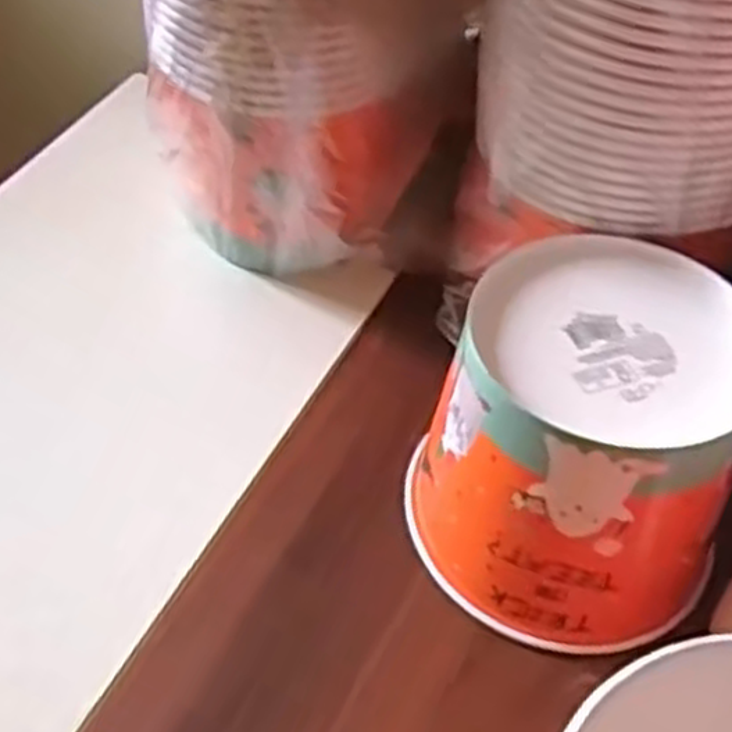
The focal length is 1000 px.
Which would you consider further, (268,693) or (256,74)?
(256,74)

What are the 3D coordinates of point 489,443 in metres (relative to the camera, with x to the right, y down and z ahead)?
(0.054, 0.034, 0.438)

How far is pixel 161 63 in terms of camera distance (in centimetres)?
57.0

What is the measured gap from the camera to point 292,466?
1.817ft

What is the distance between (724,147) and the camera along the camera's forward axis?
1.481 ft

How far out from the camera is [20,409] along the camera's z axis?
0.58m

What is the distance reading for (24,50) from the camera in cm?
128.6

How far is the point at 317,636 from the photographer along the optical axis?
48.2 centimetres

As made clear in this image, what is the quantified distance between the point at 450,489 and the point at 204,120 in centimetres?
26.4

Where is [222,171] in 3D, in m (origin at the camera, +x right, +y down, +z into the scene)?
(-0.086, -0.117, 0.604)

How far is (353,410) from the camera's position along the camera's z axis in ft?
1.91

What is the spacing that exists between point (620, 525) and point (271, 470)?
0.670ft

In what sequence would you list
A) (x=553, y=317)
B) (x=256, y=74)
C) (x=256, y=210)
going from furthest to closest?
1. (x=256, y=210)
2. (x=256, y=74)
3. (x=553, y=317)

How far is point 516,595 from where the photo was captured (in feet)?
1.53

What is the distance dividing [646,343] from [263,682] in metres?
0.23

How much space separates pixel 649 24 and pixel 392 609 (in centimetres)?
29.0

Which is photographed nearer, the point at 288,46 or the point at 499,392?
the point at 499,392

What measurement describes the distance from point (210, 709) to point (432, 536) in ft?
0.45

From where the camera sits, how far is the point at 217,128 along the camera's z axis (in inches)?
22.91

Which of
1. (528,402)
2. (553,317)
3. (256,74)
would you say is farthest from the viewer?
(256,74)

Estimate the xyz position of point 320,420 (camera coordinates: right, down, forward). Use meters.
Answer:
(-0.027, 0.031, 0.578)

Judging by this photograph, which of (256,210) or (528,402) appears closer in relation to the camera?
(528,402)

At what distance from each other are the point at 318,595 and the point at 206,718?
0.276 ft
